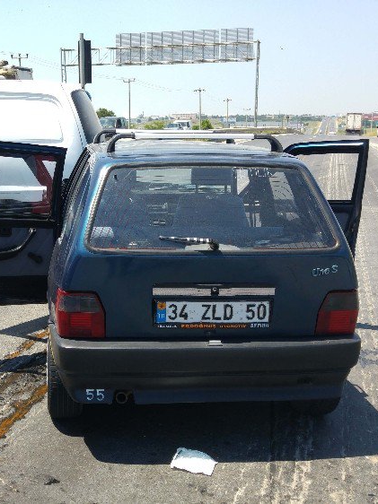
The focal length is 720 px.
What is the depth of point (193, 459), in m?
3.676
